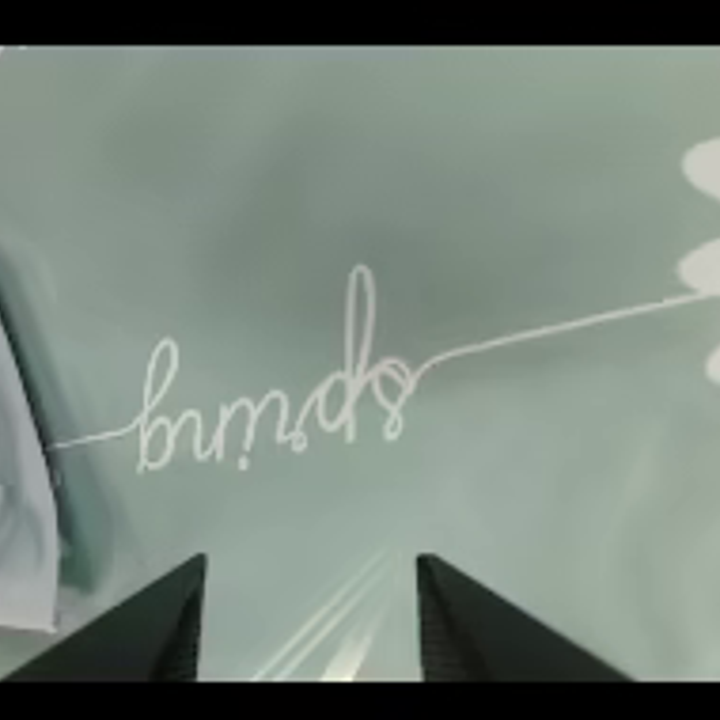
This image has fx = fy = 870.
The z-distance from the camera to pixel <255, 558> is 0.26 meters.
The 3D distance between pixel <138, 161> and pixel <430, 452> comes to 0.11 meters.
The depth of pixel <217, 214> is 0.24 meters.
